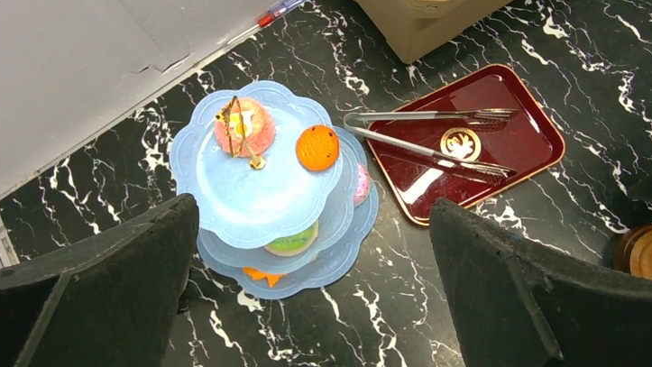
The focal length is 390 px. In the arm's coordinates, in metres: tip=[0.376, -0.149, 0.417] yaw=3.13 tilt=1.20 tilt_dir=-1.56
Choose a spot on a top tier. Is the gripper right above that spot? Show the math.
Top tier: pixel (260, 205)
Where the gripper would land: (337, 259)
Offset right in the picture ≈ -0.063 m
Offset up in the picture ≈ 0.037 m
Picture right, in the arm's axes = (cos(yaw), sin(yaw)) = (cos(3.13), sin(3.13)) = (-1.000, 0.012)
Picture up, in the arm's axes = (-sin(yaw), cos(yaw)) = (-0.012, -1.000)
Move = offset right × picture right + offset up × picture up = -0.063 × (-1.000, 0.012) + 0.037 × (-0.012, -1.000) = (0.063, -0.038) m
New position = tip + move = (0.376, -0.149) + (0.063, -0.038) = (0.439, -0.187) m
Length of the move = √(0.063² + (-0.038)²) = 0.074 m
Lined up (within 0.02 m)? 0.074 ≥ 0.02, so no
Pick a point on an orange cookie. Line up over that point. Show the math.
Orange cookie: pixel (318, 139)
Where the gripper would land: (337, 259)
Offset right in the picture ≈ -0.011 m
Offset up in the picture ≈ 0.097 m
Picture right, in the arm's axes = (cos(yaw), sin(yaw)) = (cos(3.13), sin(3.13)) = (-1.000, 0.012)
Picture up, in the arm's axes = (-sin(yaw), cos(yaw)) = (-0.012, -1.000)
Move = offset right × picture right + offset up × picture up = -0.011 × (-1.000, 0.012) + 0.097 × (-0.012, -1.000) = (0.010, -0.097) m
New position = tip + move = (0.376, -0.149) + (0.010, -0.097) = (0.386, -0.246) m
Length of the move = √(0.010² + (-0.097)²) = 0.098 m
Lined up before the move (within 0.02 m)? 0.098 ≥ 0.02, so no
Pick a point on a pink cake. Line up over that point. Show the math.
Pink cake: pixel (257, 119)
Where the gripper would land: (337, 259)
Offset right in the picture ≈ -0.064 m
Offset up in the picture ≈ 0.109 m
Picture right, in the arm's axes = (cos(yaw), sin(yaw)) = (cos(3.13), sin(3.13)) = (-1.000, 0.012)
Picture up, in the arm's axes = (-sin(yaw), cos(yaw)) = (-0.012, -1.000)
Move = offset right × picture right + offset up × picture up = -0.064 × (-1.000, 0.012) + 0.109 × (-0.012, -1.000) = (0.063, -0.110) m
New position = tip + move = (0.376, -0.149) + (0.063, -0.110) = (0.439, -0.259) m
Length of the move = √(0.063² + (-0.110)²) = 0.127 m
Lined up before the move (within 0.02 m)? 0.127 ≥ 0.02, so no
